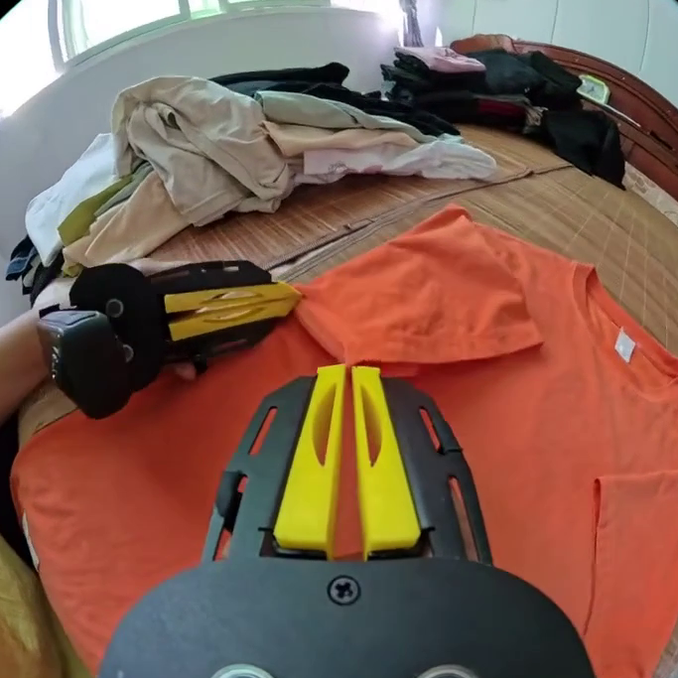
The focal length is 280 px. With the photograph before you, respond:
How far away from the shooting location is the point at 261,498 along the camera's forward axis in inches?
2.46

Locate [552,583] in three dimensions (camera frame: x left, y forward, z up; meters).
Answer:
(-0.174, 0.123, -0.188)

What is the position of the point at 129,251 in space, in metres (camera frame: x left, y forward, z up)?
(0.334, 0.368, 0.152)

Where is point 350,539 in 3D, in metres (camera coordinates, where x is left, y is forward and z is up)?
(-0.008, 0.162, -0.139)

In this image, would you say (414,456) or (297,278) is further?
(297,278)

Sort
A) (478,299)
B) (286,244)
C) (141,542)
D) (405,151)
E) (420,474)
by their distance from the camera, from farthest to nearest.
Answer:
(405,151)
(286,244)
(478,299)
(141,542)
(420,474)

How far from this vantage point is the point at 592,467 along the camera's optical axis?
0.175 meters

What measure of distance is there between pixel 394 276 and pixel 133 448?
0.990 ft

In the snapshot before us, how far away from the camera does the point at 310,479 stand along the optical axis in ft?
0.224

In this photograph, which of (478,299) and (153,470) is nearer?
(153,470)

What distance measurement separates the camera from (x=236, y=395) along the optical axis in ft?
0.742

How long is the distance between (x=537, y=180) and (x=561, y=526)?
777 mm

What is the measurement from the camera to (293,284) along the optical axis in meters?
0.315

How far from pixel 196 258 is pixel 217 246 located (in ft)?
0.116

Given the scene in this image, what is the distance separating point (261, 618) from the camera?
0.107 ft

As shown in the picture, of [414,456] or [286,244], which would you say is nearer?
[414,456]

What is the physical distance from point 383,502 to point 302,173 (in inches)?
19.77

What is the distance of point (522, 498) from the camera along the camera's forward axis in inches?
6.69

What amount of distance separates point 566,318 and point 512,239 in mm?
151

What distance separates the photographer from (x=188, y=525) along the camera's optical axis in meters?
0.162

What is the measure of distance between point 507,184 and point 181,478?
29.69 inches

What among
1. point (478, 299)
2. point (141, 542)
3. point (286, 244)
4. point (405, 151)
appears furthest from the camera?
point (405, 151)

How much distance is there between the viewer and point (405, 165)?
441 millimetres
